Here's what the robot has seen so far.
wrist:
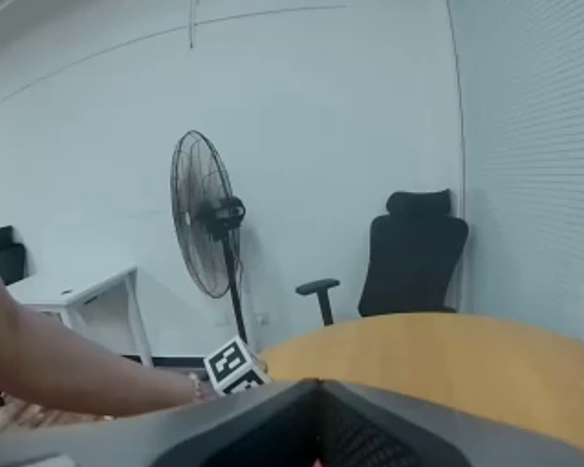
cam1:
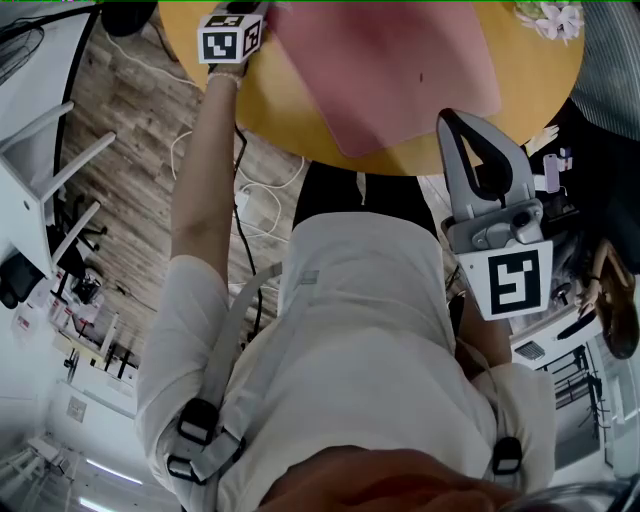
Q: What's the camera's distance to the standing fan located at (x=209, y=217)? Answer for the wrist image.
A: 4.2 feet
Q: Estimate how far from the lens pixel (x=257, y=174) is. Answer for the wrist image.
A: 5.0 feet
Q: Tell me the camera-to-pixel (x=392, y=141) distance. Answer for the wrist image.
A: 4.6 feet
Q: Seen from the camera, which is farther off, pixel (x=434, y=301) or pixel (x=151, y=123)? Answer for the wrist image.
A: pixel (x=151, y=123)
